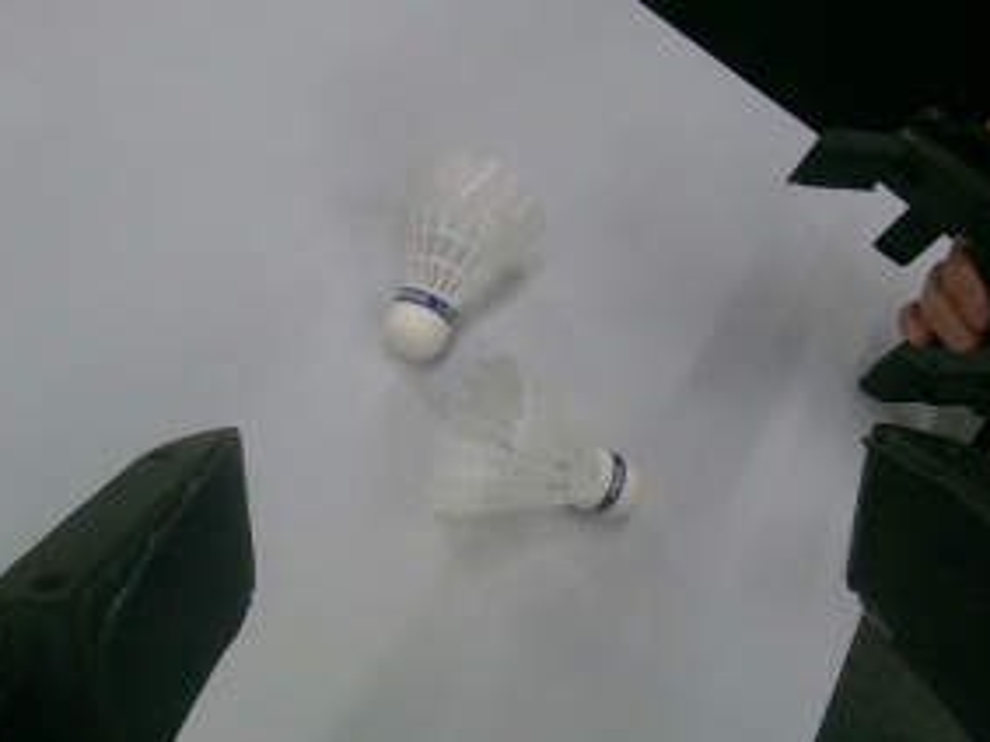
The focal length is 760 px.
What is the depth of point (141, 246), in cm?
30.0
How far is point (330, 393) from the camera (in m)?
0.30
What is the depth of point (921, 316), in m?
0.34
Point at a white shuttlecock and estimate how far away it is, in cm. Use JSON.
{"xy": [477, 218], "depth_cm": 30.1}
